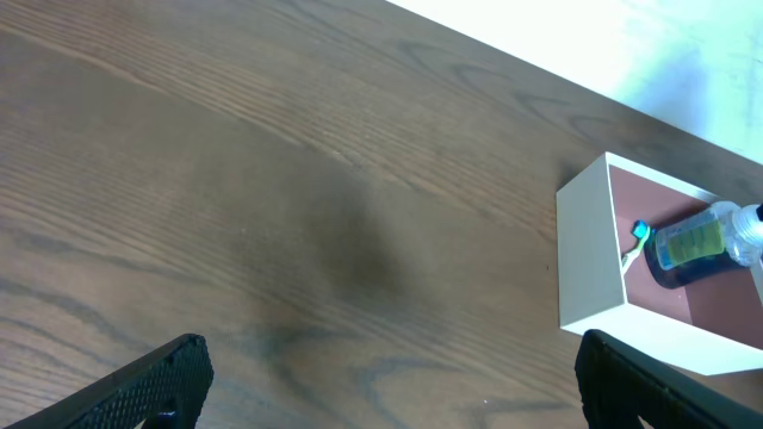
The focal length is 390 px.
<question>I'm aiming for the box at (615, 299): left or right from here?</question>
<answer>right</answer>
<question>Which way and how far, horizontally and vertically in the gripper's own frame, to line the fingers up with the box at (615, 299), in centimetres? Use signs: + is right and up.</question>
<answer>(21.5, -15.6)</answer>
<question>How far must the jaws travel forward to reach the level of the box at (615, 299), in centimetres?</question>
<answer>21.6</answer>
